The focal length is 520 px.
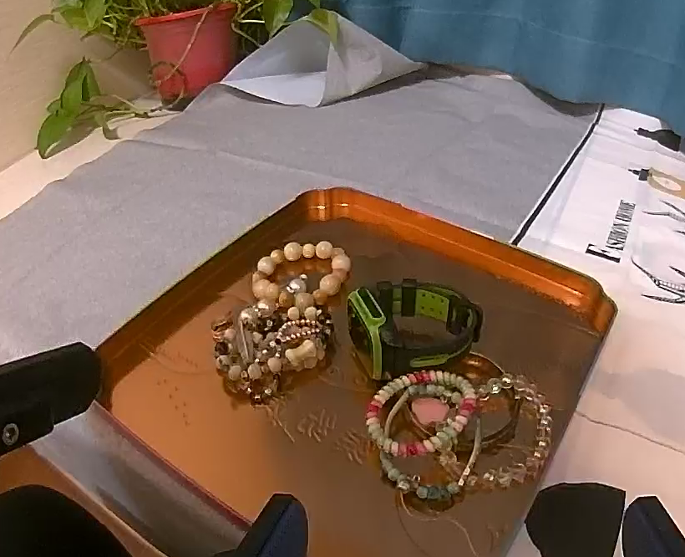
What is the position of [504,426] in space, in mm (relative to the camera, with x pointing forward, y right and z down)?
(244, 82, 75)

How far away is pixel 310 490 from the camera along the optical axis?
0.738ft

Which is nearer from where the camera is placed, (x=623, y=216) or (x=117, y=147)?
(x=623, y=216)

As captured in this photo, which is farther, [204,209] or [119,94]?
[119,94]

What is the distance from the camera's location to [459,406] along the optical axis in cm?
23.8

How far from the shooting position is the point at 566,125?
60.9 cm

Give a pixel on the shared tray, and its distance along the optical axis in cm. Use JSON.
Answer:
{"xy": [193, 305], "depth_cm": 33.6}

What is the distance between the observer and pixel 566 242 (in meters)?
0.383

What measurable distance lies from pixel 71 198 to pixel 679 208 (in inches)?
25.07

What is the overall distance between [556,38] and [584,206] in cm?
31.6

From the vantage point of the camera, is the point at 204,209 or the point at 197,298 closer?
the point at 197,298

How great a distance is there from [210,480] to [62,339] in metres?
0.171

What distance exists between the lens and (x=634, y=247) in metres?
0.378

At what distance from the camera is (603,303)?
0.305m

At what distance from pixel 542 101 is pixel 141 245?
22.60 inches

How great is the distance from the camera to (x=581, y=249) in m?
0.375

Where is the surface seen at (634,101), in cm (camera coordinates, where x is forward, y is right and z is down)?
(61.7, 39.3, -26.9)

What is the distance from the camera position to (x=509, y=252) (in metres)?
0.351
